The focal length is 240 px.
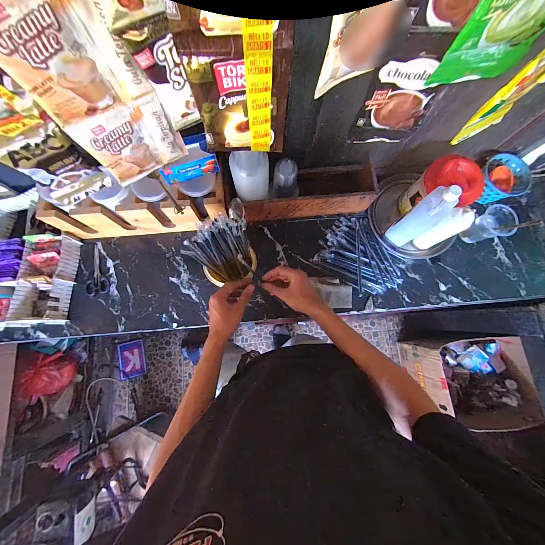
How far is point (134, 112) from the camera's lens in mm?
282

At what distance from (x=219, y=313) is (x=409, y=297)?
0.566m

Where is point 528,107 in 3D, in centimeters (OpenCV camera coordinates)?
(64.1, -41.2, 60.6)

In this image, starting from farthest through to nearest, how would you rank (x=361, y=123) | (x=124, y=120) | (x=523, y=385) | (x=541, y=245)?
(x=523, y=385) → (x=541, y=245) → (x=361, y=123) → (x=124, y=120)

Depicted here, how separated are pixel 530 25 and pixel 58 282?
950mm

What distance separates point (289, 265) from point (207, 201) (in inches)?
11.68

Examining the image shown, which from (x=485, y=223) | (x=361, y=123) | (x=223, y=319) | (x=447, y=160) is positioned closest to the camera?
(x=361, y=123)

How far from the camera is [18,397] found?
100.0 centimetres

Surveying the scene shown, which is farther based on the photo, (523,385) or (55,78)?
(523,385)

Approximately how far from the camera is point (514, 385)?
1.163 meters

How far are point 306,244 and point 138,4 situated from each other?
2.017 feet

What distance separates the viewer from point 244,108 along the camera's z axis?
10.39 inches

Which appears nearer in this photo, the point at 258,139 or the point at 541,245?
the point at 258,139

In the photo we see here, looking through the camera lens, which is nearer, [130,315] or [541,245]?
[130,315]

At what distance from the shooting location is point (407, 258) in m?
0.742

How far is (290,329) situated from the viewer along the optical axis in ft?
4.493

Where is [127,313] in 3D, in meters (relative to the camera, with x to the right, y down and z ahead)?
(-0.413, 0.117, 0.690)

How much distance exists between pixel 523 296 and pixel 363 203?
0.553 meters

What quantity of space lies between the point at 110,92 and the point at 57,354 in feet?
4.230

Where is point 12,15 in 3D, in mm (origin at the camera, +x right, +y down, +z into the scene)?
(-190, -187, 177)

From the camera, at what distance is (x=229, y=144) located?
0.305m

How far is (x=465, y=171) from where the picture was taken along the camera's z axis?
0.623 metres

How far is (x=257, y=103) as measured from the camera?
0.854 feet
